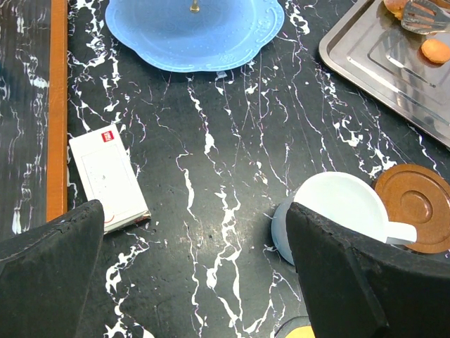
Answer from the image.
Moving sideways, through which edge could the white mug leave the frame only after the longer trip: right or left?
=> left
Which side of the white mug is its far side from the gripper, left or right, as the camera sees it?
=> right
